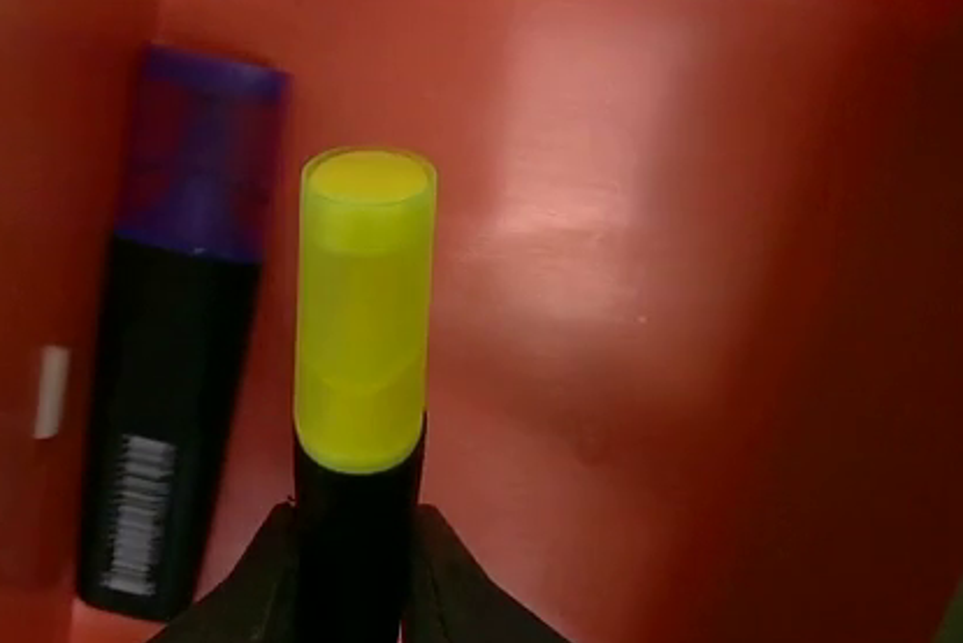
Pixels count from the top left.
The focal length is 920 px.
How far must the end effector move forward until its tips are level with the purple-capped highlighter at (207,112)?
(1) 11 centimetres (2) 5 centimetres
-> (2)
Tell me if the tool tip is pointed at the purple-capped highlighter with no more than 2 centimetres of miss.
(1) Yes (2) No
-> (2)
